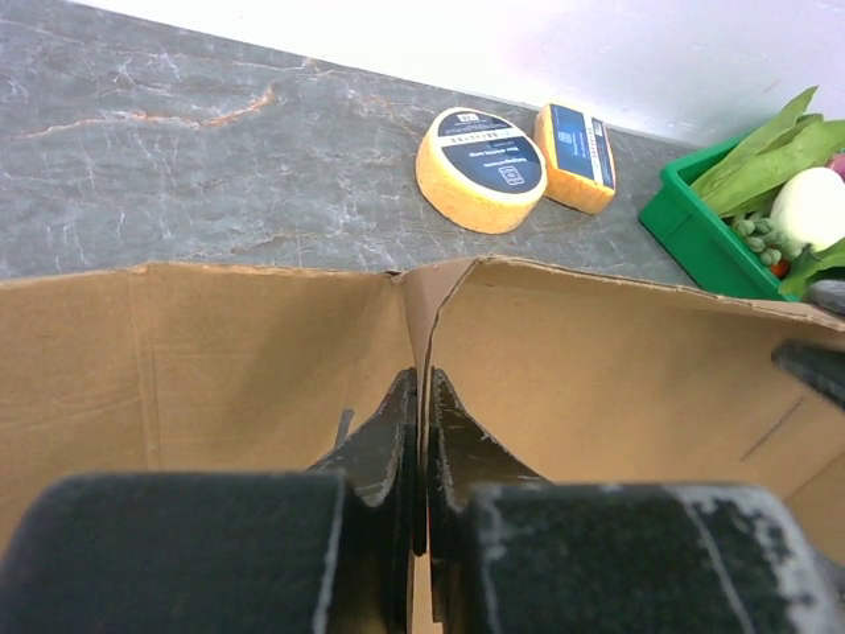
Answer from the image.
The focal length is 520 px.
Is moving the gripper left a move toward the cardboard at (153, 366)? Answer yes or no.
Yes.
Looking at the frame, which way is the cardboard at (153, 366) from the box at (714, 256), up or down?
Down.
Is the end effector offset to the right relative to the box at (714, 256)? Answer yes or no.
No.
